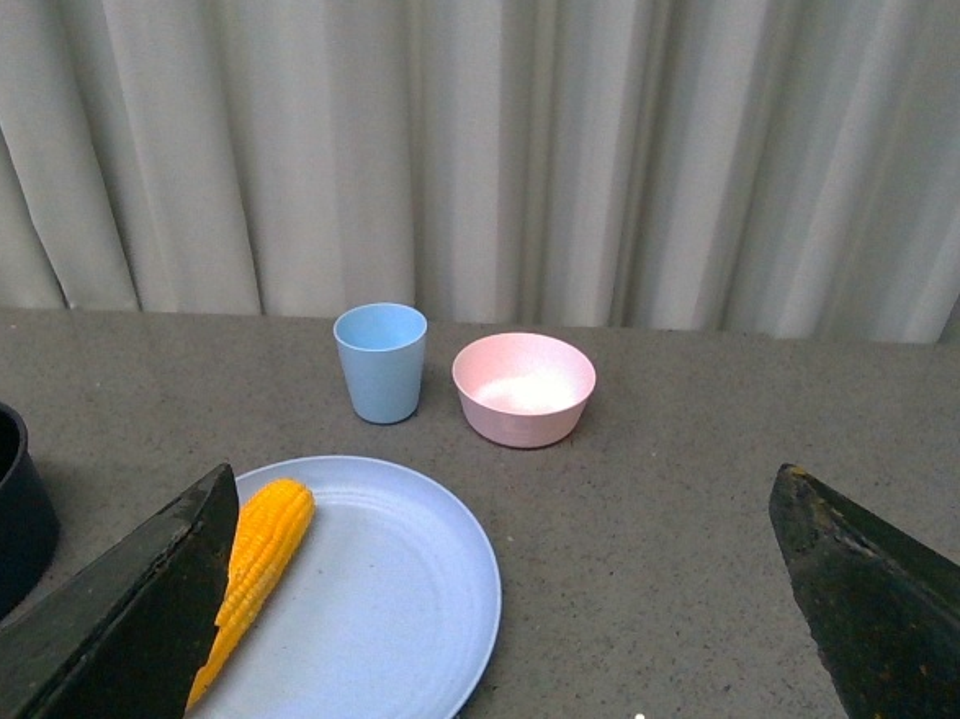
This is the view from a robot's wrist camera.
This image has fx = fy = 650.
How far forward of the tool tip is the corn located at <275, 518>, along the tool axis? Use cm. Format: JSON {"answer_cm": 22.0}
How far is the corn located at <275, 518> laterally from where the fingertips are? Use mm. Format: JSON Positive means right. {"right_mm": -111}
